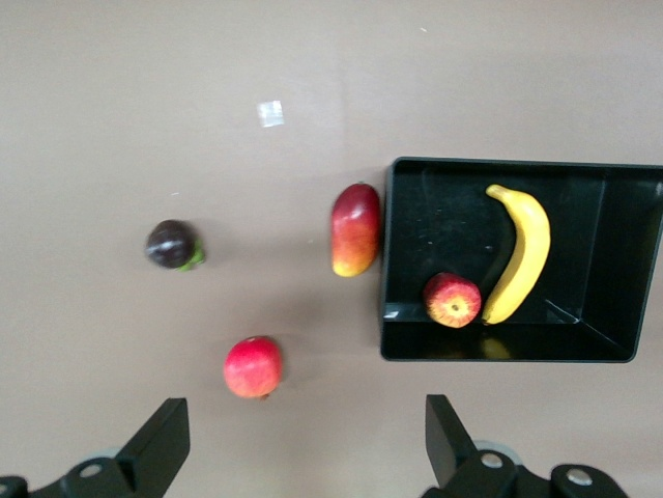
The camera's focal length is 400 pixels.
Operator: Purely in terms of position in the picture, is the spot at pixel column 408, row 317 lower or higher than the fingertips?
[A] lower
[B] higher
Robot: [B] higher
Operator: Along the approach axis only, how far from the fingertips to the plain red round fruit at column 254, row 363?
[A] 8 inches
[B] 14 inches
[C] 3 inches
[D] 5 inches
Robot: [B] 14 inches
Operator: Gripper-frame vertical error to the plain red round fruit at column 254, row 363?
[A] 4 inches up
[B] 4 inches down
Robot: [B] 4 inches down
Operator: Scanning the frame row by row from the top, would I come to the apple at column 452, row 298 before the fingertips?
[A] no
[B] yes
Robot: [B] yes
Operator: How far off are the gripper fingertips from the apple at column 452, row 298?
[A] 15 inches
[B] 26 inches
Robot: [A] 15 inches
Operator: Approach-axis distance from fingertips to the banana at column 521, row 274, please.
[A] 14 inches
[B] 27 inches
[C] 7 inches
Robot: [A] 14 inches
